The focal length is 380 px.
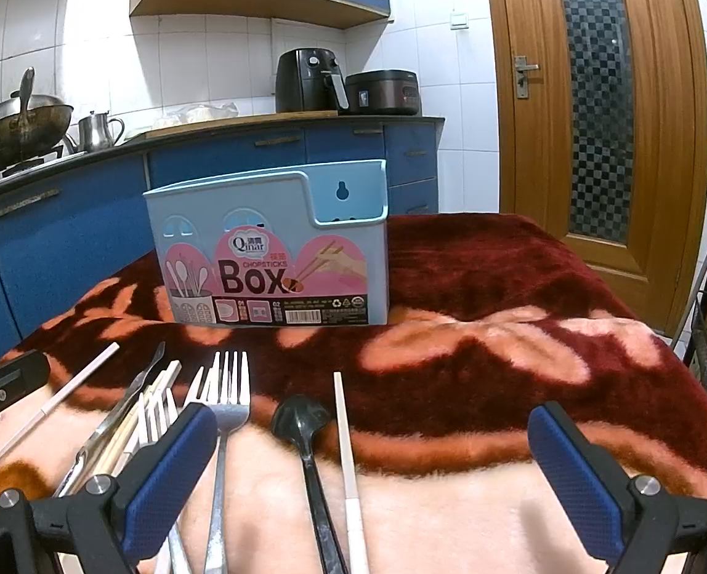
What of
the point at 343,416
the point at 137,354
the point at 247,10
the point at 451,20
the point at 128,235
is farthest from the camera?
the point at 451,20

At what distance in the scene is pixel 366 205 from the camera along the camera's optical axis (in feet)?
0.972

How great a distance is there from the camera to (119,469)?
143 millimetres

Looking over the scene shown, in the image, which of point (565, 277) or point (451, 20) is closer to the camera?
point (565, 277)

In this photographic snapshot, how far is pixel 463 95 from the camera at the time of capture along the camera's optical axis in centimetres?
139.4

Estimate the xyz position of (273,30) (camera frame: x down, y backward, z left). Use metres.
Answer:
(-1.105, -1.329, 0.357)

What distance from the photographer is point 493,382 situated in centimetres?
19.0

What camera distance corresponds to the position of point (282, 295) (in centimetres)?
26.8

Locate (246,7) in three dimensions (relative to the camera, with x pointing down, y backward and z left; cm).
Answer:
(-107.4, -111.4, 42.2)

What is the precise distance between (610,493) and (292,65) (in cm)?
142.9

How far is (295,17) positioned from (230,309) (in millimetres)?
1606

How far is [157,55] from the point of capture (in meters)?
1.018

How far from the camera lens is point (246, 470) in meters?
0.149

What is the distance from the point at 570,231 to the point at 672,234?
0.433 m

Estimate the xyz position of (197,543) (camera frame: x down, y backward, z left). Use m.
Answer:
(0.099, -0.113, 0.062)

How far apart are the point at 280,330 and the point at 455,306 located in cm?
14.5

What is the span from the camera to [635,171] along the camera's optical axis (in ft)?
3.449

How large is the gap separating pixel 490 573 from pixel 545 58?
5.125ft

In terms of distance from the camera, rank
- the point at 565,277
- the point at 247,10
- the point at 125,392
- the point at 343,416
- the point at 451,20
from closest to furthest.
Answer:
the point at 343,416, the point at 125,392, the point at 565,277, the point at 247,10, the point at 451,20

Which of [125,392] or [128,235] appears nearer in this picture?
[125,392]

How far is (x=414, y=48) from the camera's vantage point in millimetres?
1435

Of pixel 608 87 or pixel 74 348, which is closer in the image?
pixel 74 348

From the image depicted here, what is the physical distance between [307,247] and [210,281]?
0.082 m
